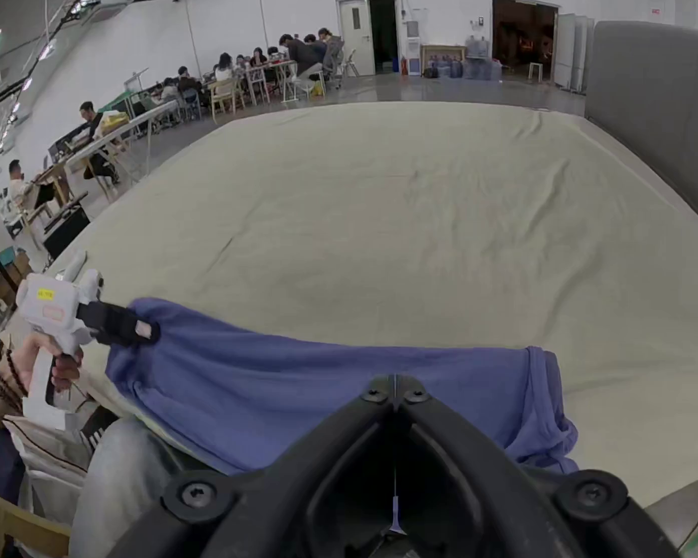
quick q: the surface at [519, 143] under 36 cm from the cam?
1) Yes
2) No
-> 2
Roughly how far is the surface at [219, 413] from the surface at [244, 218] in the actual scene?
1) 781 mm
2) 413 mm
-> 2
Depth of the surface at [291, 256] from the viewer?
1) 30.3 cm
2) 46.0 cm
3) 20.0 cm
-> 2
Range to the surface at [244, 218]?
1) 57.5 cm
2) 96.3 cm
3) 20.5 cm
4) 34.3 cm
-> 1
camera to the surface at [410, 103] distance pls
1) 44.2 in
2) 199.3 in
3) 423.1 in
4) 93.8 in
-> 1
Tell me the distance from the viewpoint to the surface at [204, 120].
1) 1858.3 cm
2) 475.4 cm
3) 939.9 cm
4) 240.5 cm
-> 2
